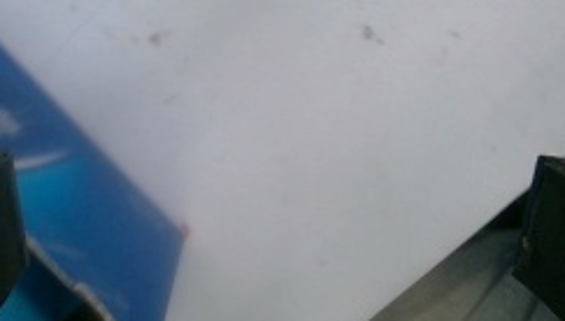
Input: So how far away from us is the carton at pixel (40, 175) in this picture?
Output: Roughly 23.0 cm from the viewpoint.
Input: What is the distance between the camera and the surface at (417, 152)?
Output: 37.2 cm.
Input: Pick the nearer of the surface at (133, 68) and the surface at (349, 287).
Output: That's the surface at (133, 68).
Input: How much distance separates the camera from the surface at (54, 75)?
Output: 32.8 cm from the camera.
